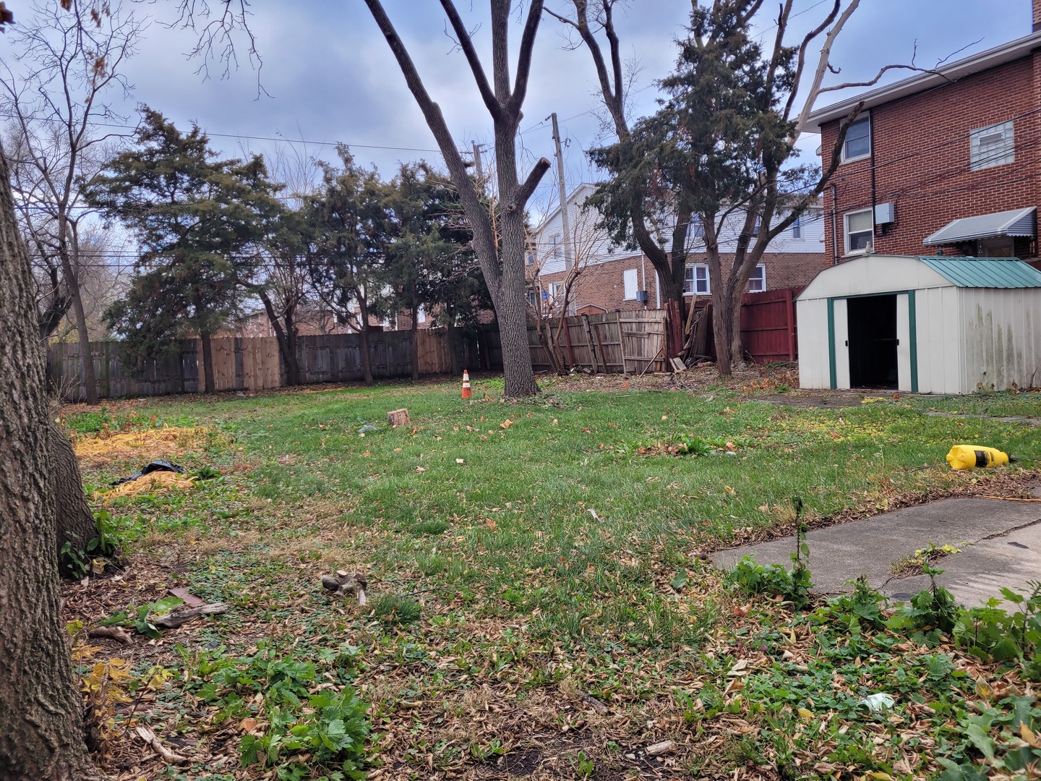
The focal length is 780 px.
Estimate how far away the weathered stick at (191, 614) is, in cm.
334.8
